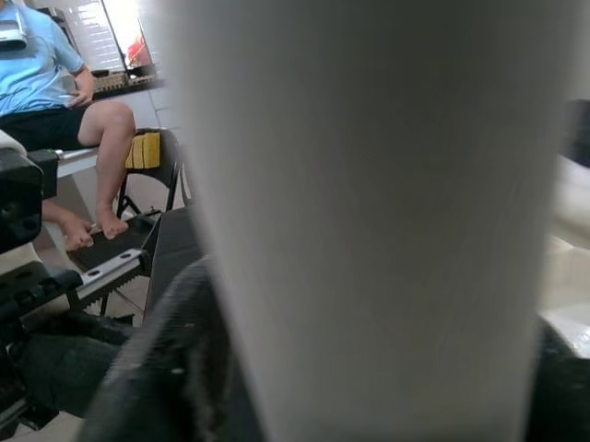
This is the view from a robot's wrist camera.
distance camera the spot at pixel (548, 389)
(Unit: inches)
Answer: 2.5 in
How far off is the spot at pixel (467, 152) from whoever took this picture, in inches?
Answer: 1.8 in
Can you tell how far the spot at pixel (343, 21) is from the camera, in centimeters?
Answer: 4.1 cm
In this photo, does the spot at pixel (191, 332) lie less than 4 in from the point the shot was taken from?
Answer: yes
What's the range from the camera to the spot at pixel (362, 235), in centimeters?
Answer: 5.1 cm
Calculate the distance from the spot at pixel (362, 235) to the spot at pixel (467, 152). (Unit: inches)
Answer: 0.7 in
